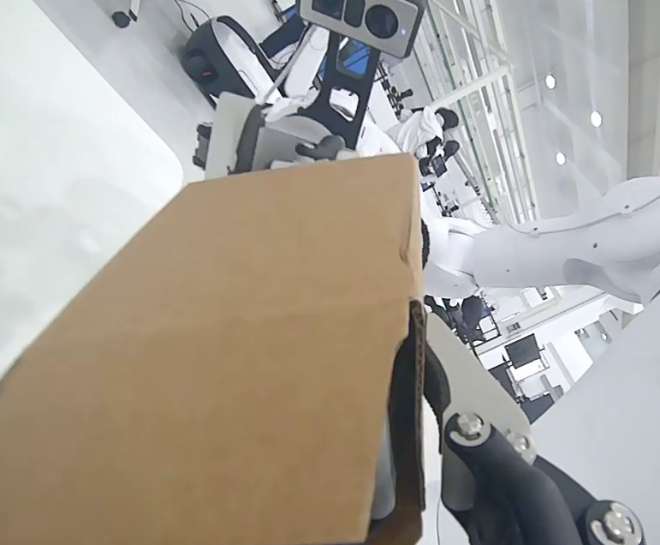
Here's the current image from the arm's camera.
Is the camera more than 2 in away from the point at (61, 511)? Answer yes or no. Yes
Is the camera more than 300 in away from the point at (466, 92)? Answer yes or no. No
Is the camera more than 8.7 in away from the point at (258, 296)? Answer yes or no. No
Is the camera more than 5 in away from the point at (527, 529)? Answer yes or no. No
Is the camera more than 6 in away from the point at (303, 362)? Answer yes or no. No
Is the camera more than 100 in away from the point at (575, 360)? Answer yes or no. Yes
